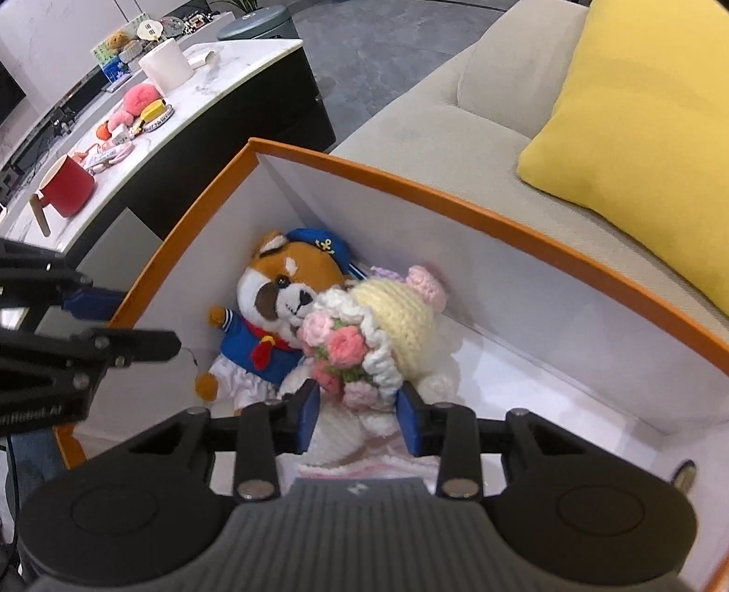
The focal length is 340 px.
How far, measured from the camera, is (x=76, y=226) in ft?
1.52

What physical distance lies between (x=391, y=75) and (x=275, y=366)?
1.27 metres

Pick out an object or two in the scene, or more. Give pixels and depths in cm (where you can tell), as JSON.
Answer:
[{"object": "fox toy", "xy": [277, 300]}, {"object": "white cup", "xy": [165, 67], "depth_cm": 57.1}, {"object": "pink plush", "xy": [140, 102], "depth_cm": 55.5}, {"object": "crocheted doll", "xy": [389, 328]}, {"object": "marble counter", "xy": [213, 96], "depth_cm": 53.4}, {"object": "red mug", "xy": [68, 188]}]

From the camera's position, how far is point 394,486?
5.8 cm

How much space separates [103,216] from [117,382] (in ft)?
1.55

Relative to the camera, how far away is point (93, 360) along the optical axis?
0.11 m

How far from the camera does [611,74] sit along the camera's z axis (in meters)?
0.14

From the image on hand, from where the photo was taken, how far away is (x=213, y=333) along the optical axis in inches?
8.68

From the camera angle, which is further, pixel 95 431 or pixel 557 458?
pixel 95 431

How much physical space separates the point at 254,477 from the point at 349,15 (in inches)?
92.57

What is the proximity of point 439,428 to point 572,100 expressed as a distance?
0.21 meters

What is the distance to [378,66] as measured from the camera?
3.873 ft

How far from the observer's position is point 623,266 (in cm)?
18.3

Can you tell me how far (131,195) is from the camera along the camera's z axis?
50.9cm

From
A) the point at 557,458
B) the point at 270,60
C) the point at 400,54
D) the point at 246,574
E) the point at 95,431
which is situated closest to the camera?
the point at 246,574

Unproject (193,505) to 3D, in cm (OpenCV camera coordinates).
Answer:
(-3.0, 3.7, 4.8)

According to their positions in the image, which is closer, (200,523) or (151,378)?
(200,523)

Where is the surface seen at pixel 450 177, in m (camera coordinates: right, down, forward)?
(0.064, -0.088, 0.245)
